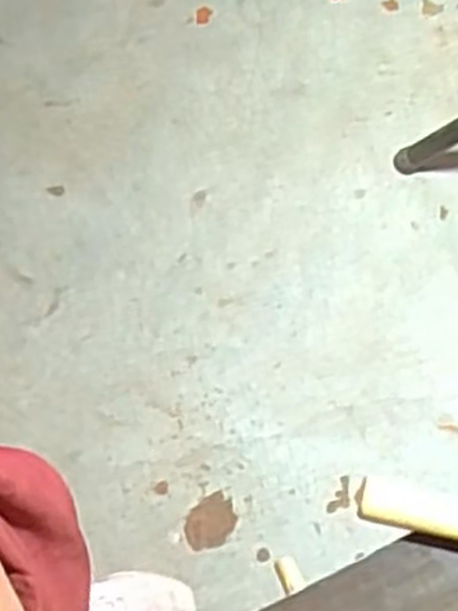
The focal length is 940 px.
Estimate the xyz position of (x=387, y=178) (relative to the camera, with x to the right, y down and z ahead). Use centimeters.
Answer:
(24.3, -19.5, 141.4)

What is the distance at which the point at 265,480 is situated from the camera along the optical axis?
51.94 inches

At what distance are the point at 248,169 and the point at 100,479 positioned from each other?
1.645 ft

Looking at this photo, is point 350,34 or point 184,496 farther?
point 350,34

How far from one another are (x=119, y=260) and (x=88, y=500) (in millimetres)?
347

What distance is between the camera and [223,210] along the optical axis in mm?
1421

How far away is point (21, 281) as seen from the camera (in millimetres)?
1411

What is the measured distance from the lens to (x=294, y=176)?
1.415m

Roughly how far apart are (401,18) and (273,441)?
27.94 inches

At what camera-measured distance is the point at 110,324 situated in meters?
1.385

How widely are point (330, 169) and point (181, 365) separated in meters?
0.372

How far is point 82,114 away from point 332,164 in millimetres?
396

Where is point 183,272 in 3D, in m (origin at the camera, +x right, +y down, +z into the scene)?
(-0.066, -0.051, 1.394)

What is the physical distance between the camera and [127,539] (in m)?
1.313

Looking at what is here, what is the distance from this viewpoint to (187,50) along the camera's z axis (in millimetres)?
1485

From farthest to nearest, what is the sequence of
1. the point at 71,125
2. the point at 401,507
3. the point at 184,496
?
the point at 71,125 → the point at 184,496 → the point at 401,507

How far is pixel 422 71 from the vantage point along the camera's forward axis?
145.7 centimetres

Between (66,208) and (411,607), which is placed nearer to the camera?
(411,607)

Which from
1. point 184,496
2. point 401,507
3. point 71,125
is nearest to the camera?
point 401,507

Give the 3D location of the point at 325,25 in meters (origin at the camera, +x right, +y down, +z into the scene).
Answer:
(0.153, -0.448, 1.470)

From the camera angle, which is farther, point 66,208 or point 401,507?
point 66,208

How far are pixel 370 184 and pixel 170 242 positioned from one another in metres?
0.317

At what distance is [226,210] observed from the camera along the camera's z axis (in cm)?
142.1
